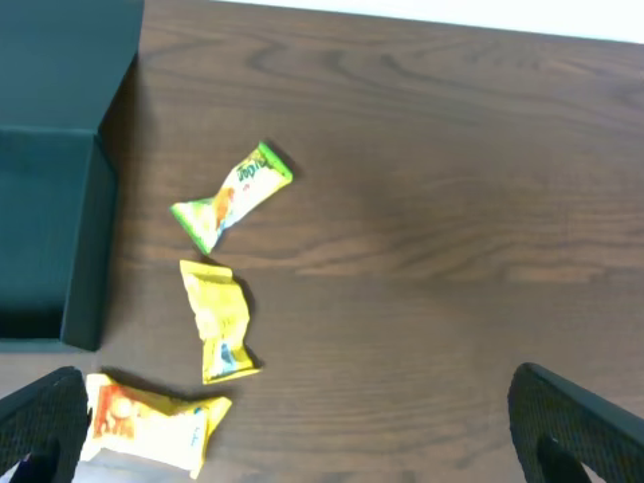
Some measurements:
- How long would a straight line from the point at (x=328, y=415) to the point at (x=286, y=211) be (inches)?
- Approximately 8.0 in.
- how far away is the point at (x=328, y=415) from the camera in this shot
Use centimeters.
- Approximately 40.0 cm.
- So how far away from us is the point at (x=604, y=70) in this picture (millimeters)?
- Approximately 608 mm.
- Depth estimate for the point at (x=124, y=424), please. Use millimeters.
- Approximately 338 mm.
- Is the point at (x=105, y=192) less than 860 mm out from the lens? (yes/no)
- Yes.
